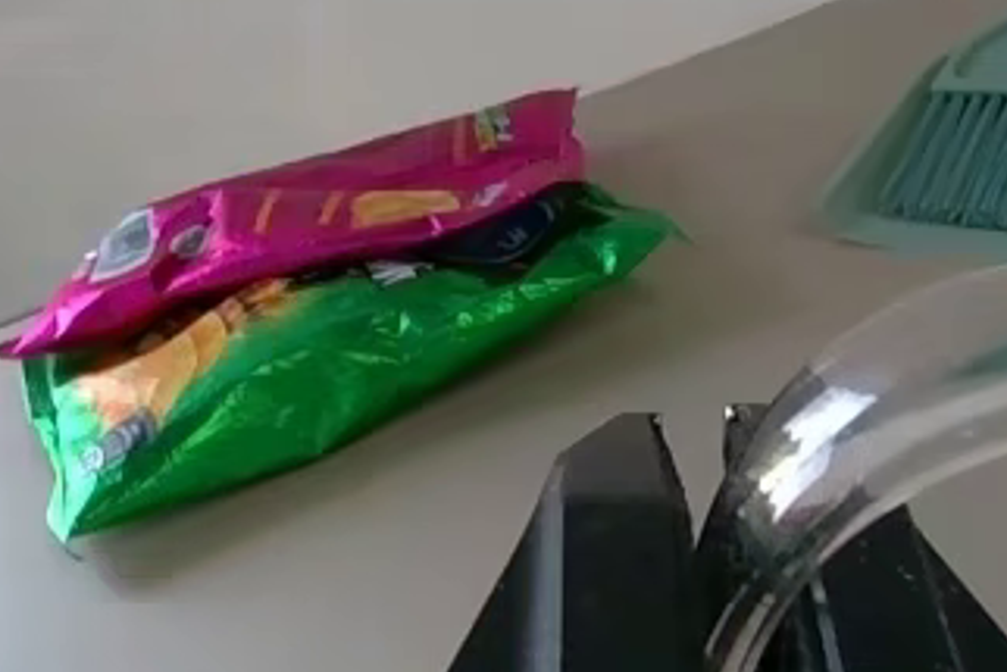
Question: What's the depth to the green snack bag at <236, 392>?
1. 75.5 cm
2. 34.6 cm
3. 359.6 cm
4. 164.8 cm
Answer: 2

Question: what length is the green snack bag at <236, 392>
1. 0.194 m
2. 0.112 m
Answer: 1

